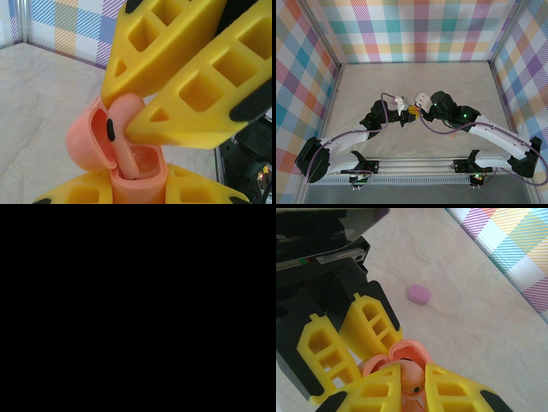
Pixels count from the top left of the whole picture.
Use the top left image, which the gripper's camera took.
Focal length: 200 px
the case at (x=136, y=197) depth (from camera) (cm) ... 6.4
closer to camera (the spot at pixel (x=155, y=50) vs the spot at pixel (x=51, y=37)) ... spot at pixel (x=155, y=50)
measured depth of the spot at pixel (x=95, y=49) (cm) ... 73.4
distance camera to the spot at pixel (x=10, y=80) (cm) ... 52.5
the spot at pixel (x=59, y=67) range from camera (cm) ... 64.3
